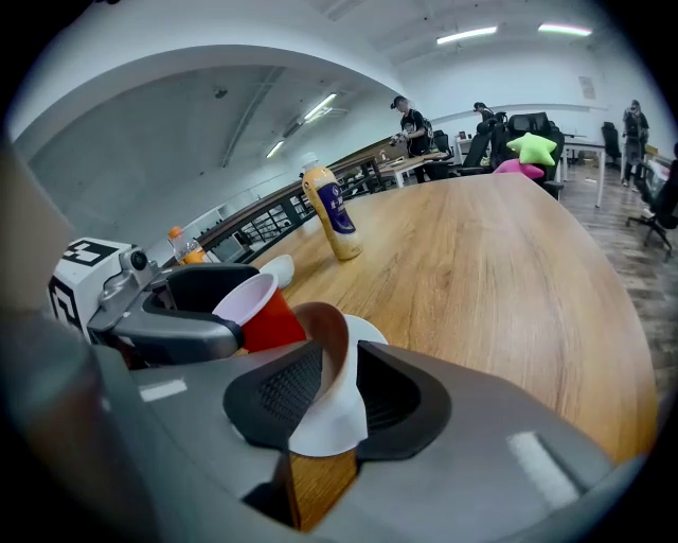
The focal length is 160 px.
| closer to camera (the plate seen at x=374, y=331 vs the spot at pixel x=232, y=132) | plate seen at x=374, y=331 |
| the spot at pixel x=378, y=144 depth (m) | 4.54 |
| distance camera to the spot at pixel x=215, y=164 (m) | 4.36 |
| camera depth of the spot at pixel x=264, y=134 (m) | 4.23 |
| measured depth of the spot at pixel x=288, y=178 (m) | 6.28 |
